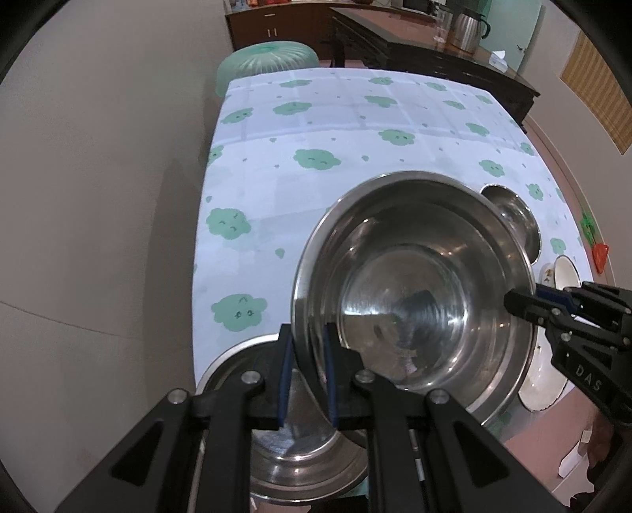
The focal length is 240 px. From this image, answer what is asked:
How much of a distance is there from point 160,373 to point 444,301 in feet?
2.016

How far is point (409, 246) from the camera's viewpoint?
17.2cm

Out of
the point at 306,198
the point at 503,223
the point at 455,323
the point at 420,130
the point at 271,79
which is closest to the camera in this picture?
the point at 503,223

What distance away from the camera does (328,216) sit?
0.124 meters

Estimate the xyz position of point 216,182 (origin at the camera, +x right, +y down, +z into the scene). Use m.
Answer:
(-0.144, -0.135, 0.336)

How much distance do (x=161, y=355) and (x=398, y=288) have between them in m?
0.591

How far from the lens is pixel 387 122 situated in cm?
37.2

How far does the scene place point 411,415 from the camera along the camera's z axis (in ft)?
0.204

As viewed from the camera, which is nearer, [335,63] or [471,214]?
[471,214]

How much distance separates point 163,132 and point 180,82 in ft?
1.081

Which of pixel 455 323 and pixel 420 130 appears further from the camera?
pixel 420 130

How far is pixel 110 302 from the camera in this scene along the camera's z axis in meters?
0.361

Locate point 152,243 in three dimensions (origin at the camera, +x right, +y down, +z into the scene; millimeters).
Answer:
(-421, -71, 548)

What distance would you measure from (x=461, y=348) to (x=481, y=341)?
0.018 m

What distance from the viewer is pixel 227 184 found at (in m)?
0.333

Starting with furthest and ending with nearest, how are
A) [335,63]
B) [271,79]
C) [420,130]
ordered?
[335,63] → [271,79] → [420,130]

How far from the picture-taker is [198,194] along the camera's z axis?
88.7 centimetres

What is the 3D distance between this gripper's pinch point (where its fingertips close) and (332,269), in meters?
0.040

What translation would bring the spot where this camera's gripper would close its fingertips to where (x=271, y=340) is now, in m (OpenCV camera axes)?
(-0.029, 0.019, 0.047)

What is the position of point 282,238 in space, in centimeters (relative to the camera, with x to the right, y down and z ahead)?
(-3.4, -3.9, 30.0)

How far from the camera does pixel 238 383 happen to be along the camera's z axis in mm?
73

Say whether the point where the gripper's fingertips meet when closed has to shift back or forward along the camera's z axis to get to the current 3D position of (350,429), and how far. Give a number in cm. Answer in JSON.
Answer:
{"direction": "back", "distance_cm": 6.6}

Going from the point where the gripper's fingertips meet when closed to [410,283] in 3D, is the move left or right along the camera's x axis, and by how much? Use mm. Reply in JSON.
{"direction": "right", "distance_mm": 77}

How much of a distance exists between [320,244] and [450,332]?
0.132 m

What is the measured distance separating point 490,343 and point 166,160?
88.4cm

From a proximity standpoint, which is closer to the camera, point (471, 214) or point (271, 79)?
point (471, 214)

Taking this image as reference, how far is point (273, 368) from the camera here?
8.5 centimetres
